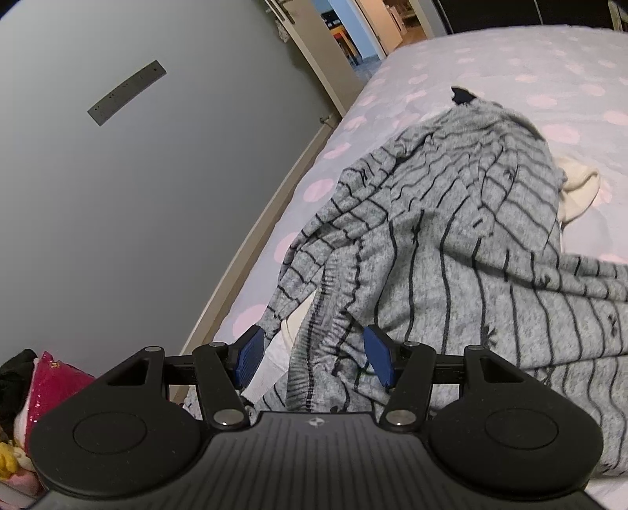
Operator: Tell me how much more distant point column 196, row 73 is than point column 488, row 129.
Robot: 87.4cm
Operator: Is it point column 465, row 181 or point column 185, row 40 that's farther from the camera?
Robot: Point column 185, row 40
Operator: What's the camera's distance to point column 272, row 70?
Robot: 153.6cm
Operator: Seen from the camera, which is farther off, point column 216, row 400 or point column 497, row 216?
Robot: Point column 497, row 216
